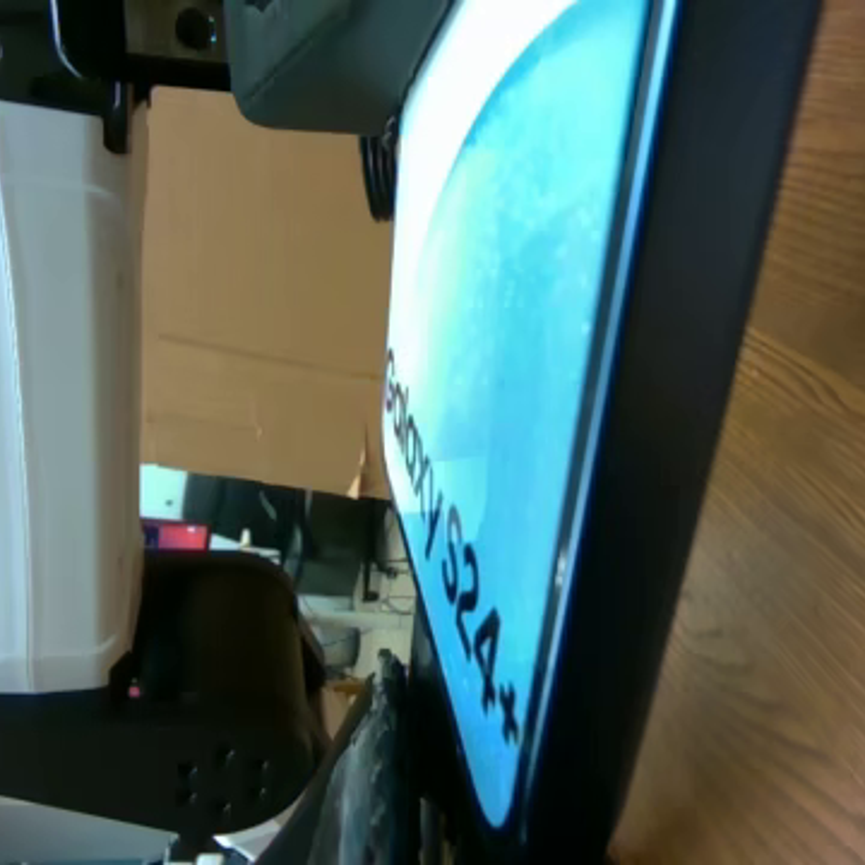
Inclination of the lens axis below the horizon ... 18°
